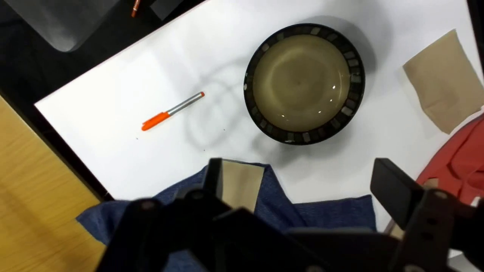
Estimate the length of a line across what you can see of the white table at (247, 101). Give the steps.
True size ≈ 70.9 cm
Opposite edges: (39, 101), (419, 101)
Apparent size = 419 - 39 = 380 px
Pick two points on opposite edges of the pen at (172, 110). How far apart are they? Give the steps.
True size ≈ 14.0 cm
Opposite edges: (141, 128), (204, 93)
Apparent size = √((204 - 141)² + (128 - 93)²) = 72 px
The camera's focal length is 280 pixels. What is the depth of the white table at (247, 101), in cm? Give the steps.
Distance from the camera = focal length · true size / apparent size = 280 · 70.9 / 380 = 52.2 cm
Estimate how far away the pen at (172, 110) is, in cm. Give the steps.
Distance from the camera = focal length · true size / apparent size = 280 · 14.0 / 72 = 54.4 cm
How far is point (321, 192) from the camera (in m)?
0.608
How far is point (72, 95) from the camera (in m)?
0.498
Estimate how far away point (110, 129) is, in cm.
52.4
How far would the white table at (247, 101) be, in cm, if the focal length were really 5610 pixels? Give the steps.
Distance from the camera = focal length · true size / apparent size = 5610 · 70.9 / 380 = 1046.7 cm
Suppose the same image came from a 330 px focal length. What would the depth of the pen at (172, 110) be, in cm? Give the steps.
Distance from the camera = focal length · true size / apparent size = 330 · 14.0 / 72 = 64.2 cm
